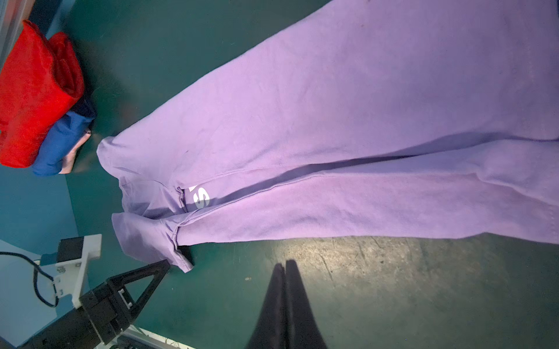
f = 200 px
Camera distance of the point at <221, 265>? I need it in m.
0.283 m.
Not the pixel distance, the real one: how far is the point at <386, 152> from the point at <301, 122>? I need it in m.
0.083 m.
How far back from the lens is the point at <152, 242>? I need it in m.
0.324 m.
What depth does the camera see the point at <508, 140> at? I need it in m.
0.133 m.
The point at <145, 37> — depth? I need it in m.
0.320 m.
